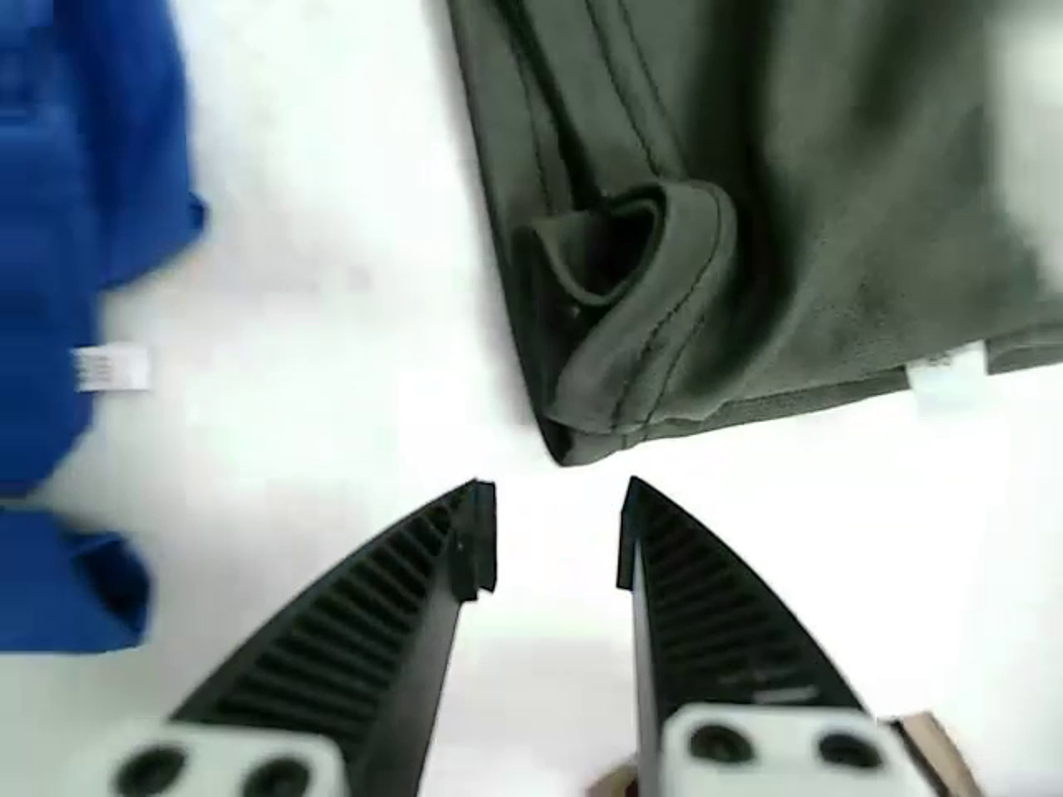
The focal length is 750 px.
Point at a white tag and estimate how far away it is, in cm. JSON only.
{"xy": [117, 366], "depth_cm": 17.4}
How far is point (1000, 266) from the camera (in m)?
0.17
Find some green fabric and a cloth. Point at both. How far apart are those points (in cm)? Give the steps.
Green fabric: pixel (748, 220), depth ≈ 16.6 cm
Cloth: pixel (75, 590), depth ≈ 17.8 cm
Difference across the image ≈ 17.7 cm
Depth difference = 17.8 - 16.6 = 1.2 cm
Distance = sqrt(difference across the image^2 + depth difference^2) = sqrt(17.7^2 + 1.2^2) = 17.7 cm
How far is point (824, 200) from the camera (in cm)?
16.0
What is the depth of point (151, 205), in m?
0.15
